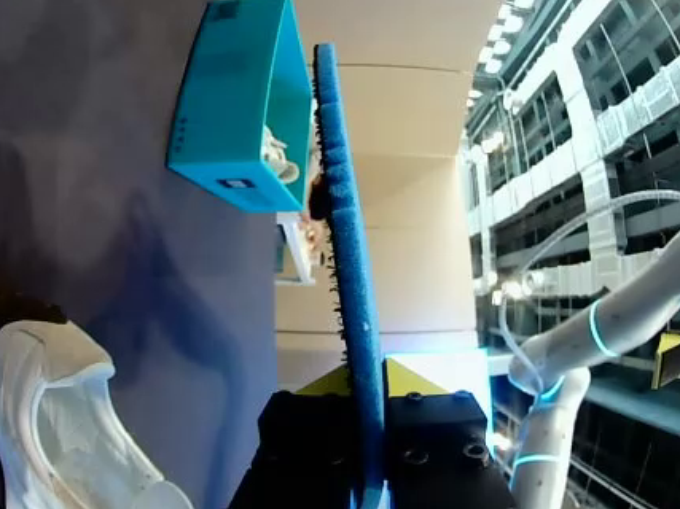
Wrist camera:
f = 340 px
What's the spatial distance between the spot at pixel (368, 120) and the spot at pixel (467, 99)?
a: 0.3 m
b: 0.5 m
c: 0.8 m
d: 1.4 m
c
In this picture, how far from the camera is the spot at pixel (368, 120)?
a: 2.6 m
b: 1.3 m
a
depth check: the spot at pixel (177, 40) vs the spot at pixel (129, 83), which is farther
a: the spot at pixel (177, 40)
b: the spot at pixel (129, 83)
a
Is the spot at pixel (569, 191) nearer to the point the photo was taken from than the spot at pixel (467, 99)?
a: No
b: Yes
a
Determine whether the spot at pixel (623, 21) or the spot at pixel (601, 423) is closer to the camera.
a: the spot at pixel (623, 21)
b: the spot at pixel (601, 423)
a
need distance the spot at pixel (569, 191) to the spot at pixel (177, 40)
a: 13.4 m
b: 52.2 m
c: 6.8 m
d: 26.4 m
c
